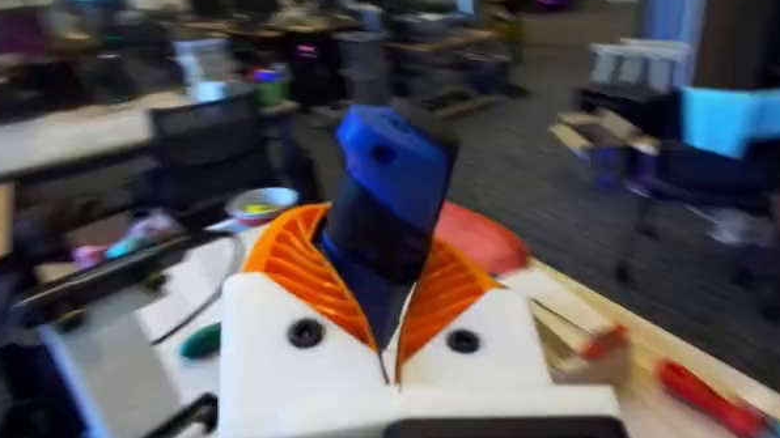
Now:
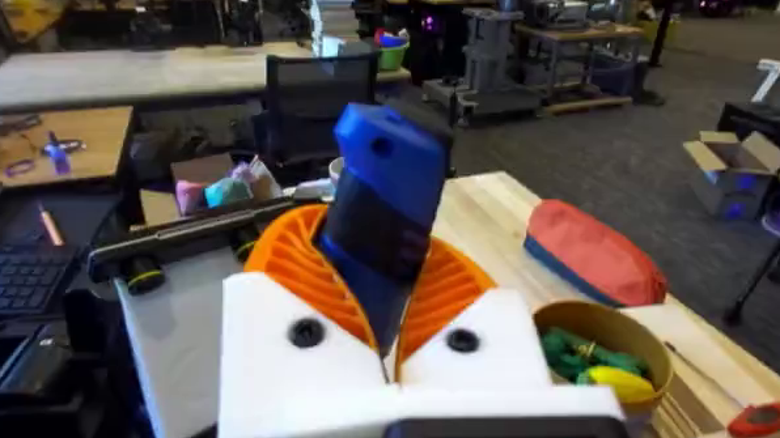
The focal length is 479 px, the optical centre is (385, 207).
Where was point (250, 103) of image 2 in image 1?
[138, 160]
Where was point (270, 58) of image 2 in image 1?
[151, 110]
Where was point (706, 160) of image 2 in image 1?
[571, 139]
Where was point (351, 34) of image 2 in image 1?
[231, 75]
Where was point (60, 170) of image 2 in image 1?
out of view
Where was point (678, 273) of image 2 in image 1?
[568, 242]
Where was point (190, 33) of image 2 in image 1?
[54, 98]
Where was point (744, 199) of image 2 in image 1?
[609, 169]
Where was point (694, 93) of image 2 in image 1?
[555, 82]
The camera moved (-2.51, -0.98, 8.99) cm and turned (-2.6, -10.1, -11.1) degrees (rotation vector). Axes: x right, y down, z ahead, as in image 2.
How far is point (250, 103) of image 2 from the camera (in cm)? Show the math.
In image 1: (138, 160)
Lens distortion: small
Without the rotation = (138, 160) rotated by (2.6, 10.1, 11.1) degrees = (250, 106)
Shift in y = 106 - 103 = 3 px, too small to triangulate
Depth by eye ≈ 220.0 cm
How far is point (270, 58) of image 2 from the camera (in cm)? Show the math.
In image 1: (151, 110)
Lens distortion: small
Without the rotation = (151, 110) rotated by (2.6, 10.1, 11.1) degrees = (269, 61)
Shift in y = 61 - 58 = 3 px, too small to triangulate
Depth by eye ≈ 176.2 cm
